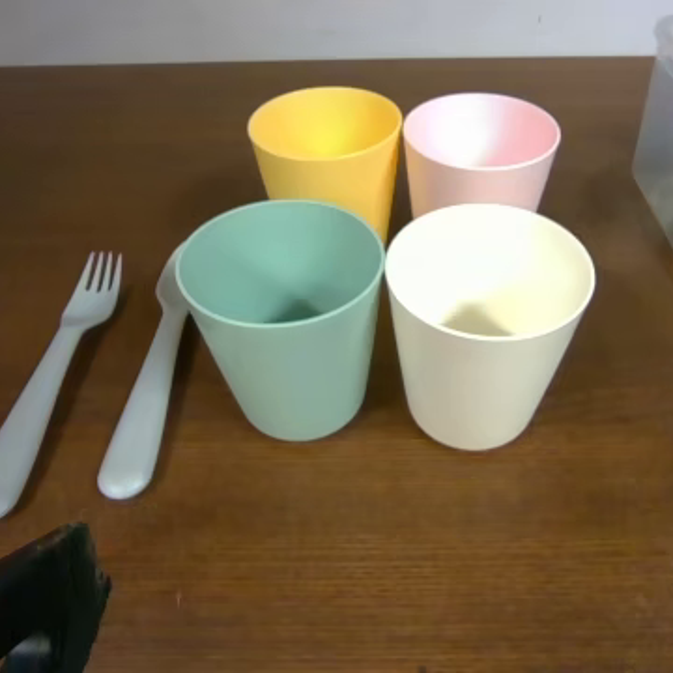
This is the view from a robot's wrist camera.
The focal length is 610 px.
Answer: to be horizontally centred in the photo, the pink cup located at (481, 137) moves left.
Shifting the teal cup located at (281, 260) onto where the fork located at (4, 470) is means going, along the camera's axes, 11.3 centimeters left, 9.0 centimeters down and 1.8 centimeters back.
